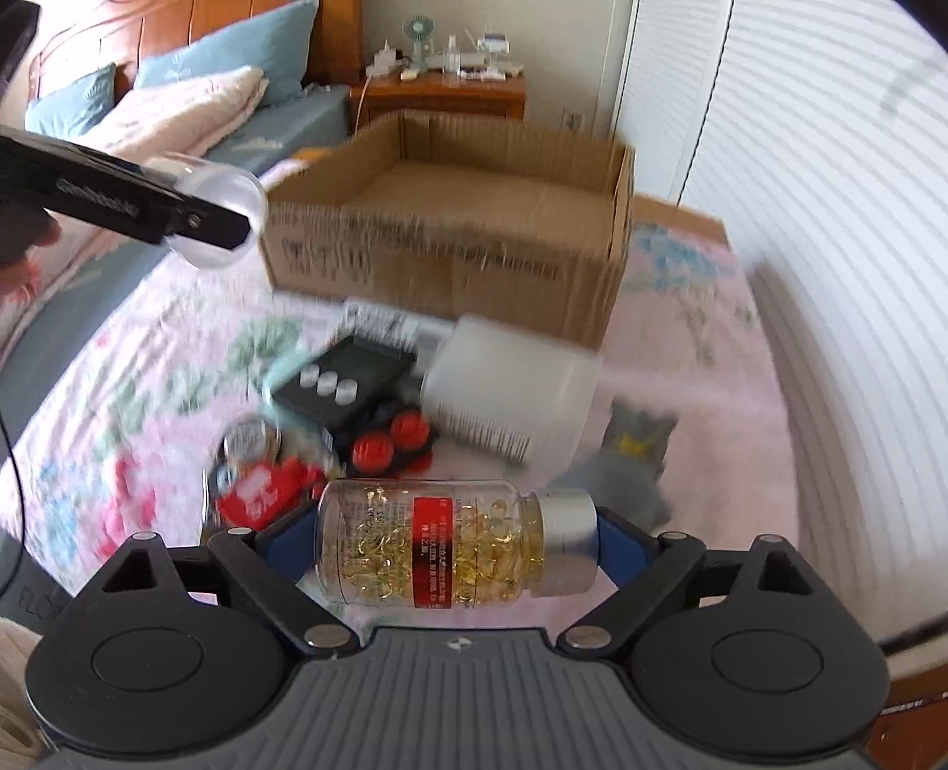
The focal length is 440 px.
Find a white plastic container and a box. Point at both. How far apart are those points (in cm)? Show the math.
White plastic container: pixel (515, 385), depth ≈ 21.7 cm
Box: pixel (450, 225), depth ≈ 23.2 cm
Difference in the image plane ≈ 9.6 cm
Depth difference = 23.2 - 21.7 = 1.5 cm
Straight-line distance = √(difference in the image plane² + depth difference²) = √(9.6² + 1.5²) = 9.7 cm
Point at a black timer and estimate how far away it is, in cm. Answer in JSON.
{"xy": [349, 385], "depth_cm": 21.7}
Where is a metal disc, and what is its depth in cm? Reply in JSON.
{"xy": [249, 438], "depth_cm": 23.0}
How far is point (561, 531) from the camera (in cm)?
11.6
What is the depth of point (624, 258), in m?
0.220
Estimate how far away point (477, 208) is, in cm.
37.1
